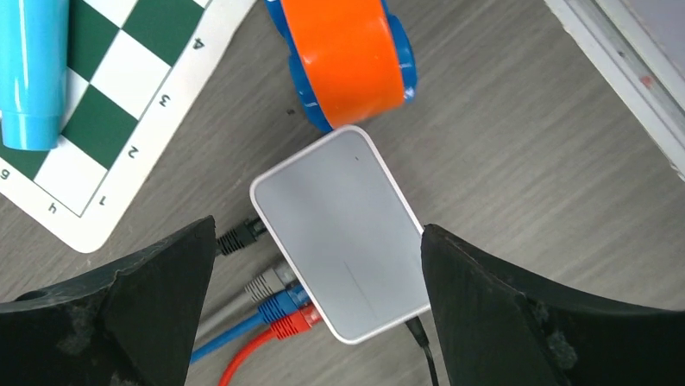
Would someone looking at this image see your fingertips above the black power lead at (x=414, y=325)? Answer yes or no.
yes
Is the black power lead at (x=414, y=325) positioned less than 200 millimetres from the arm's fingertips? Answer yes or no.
yes
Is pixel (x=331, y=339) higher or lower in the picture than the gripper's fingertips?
lower
